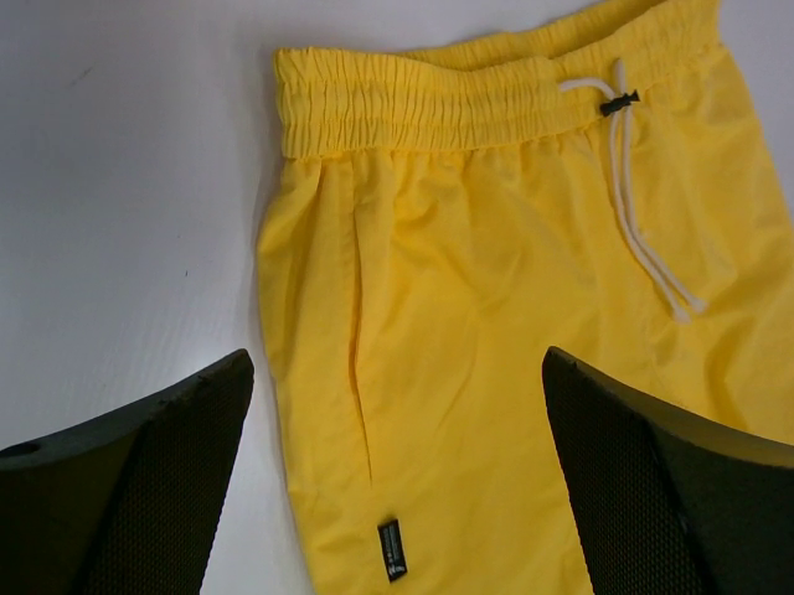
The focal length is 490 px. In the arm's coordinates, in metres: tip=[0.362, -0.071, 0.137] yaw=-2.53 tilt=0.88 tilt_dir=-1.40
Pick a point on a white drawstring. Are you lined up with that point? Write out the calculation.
White drawstring: pixel (643, 253)
Going straight down, the gripper lands at: (299, 310)
Offset right in the image ≈ 0.240 m
Offset up in the image ≈ 0.023 m
Image right, in the arm's axes = (cos(yaw), sin(yaw)) = (cos(-2.53), sin(-2.53)) = (-0.819, -0.574)
Image up, in the arm's axes = (-sin(yaw), cos(yaw)) = (0.574, -0.819)
Move = offset right × image right + offset up × image up = 0.240 × (-0.819, -0.574) + 0.023 × (0.574, -0.819) = (-0.183, -0.157) m
Target = tip + move = (0.362, -0.071) + (-0.183, -0.157) = (0.179, -0.228) m
Distance to move = √((-0.183)² + (-0.157)²) = 0.241 m
Lined up (within 0.02 m)? 0.241 ≥ 0.02, so no
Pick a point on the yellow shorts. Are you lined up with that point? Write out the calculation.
Yellow shorts: pixel (486, 205)
Going straight down, the gripper lands at: (299, 310)
Offset right in the image ≈ 0.115 m
Offset up in the image ≈ 0.054 m
Image right, in the arm's axes = (cos(yaw), sin(yaw)) = (cos(-2.53), sin(-2.53)) = (-0.819, -0.574)
Image up, in the arm's axes = (-sin(yaw), cos(yaw)) = (0.574, -0.819)
Move = offset right × image right + offset up × image up = 0.115 × (-0.819, -0.574) + 0.054 × (0.574, -0.819) = (-0.063, -0.110) m
Target = tip + move = (0.362, -0.071) + (-0.063, -0.110) = (0.299, -0.181) m
Distance to move = √((-0.063)² + (-0.110)²) = 0.127 m
Lined up (within 0.02 m)? 0.127 ≥ 0.02, so no
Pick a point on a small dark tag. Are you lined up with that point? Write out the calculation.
Small dark tag: pixel (390, 529)
Going straight down, the gripper lands at: (299, 310)
Offset right in the image ≈ 0.047 m
Offset up in the image ≈ -0.131 m
Image right, in the arm's axes = (cos(yaw), sin(yaw)) = (cos(-2.53), sin(-2.53)) = (-0.819, -0.574)
Image up, in the arm's axes = (-sin(yaw), cos(yaw)) = (0.574, -0.819)
Move = offset right × image right + offset up × image up = 0.047 × (-0.819, -0.574) + (-0.131) × (0.574, -0.819) = (-0.114, 0.080) m
Target = tip + move = (0.362, -0.071) + (-0.114, 0.080) = (0.248, 0.009) m
Distance to move = √((-0.114)² + 0.080²) = 0.139 m
Lined up (within 0.02 m)? 0.139 ≥ 0.02, so no
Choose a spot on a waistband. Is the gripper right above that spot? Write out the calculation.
Waistband: pixel (486, 92)
Going straight down, the gripper lands at: (299, 310)
Offset right in the image ≈ 0.113 m
Offset up in the image ≈ 0.118 m
Image right, in the arm's axes = (cos(yaw), sin(yaw)) = (cos(-2.53), sin(-2.53)) = (-0.819, -0.574)
Image up, in the arm's axes = (-sin(yaw), cos(yaw)) = (0.574, -0.819)
Move = offset right × image right + offset up × image up = 0.113 × (-0.819, -0.574) + 0.118 × (0.574, -0.819) = (-0.025, -0.162) m
Target = tip + move = (0.362, -0.071) + (-0.025, -0.162) = (0.337, -0.233) m
Distance to move = √((-0.025)² + (-0.162)²) = 0.164 m
Lined up (within 0.02 m)? 0.164 ≥ 0.02, so no
